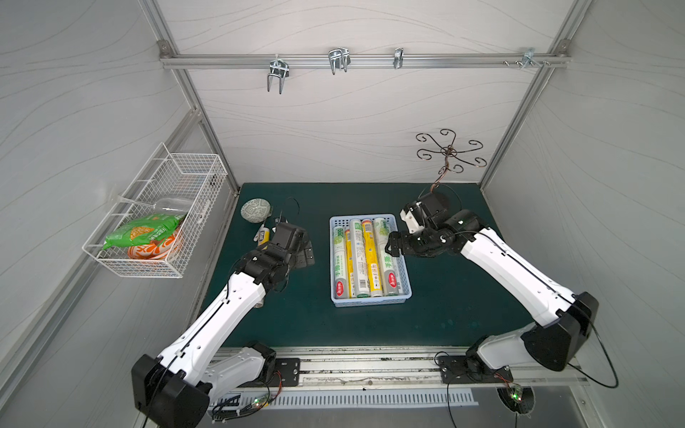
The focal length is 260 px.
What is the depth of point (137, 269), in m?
0.573
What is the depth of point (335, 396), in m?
0.711
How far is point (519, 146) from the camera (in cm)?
102.7
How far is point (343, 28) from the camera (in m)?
0.776
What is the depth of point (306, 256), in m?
0.720
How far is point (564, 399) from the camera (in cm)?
71.7
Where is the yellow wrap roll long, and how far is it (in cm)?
(350, 271), 90.7 cm
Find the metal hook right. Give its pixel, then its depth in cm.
(528, 57), 78.2 cm
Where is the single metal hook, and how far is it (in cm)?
(398, 62), 79.6 cm
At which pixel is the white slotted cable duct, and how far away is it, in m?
(330, 398), 0.710 m
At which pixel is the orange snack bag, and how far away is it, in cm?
(157, 249), 63.5 cm
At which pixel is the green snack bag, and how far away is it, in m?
(155, 228), 0.556 m
